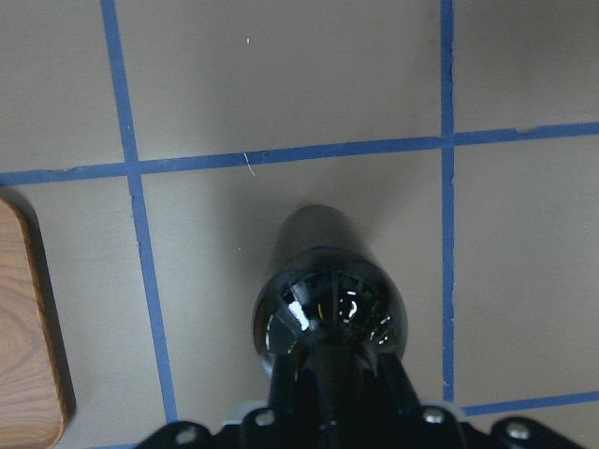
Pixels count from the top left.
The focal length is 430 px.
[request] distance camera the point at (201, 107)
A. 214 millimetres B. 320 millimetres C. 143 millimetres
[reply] B
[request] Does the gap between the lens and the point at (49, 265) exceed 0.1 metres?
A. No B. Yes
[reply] B
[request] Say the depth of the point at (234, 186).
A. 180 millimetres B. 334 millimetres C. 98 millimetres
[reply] B
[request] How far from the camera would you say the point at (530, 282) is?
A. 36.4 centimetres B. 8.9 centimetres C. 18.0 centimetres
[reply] A
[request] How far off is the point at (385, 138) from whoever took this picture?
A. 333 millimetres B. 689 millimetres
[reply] A
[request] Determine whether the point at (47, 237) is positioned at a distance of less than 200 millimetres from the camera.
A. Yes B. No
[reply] B
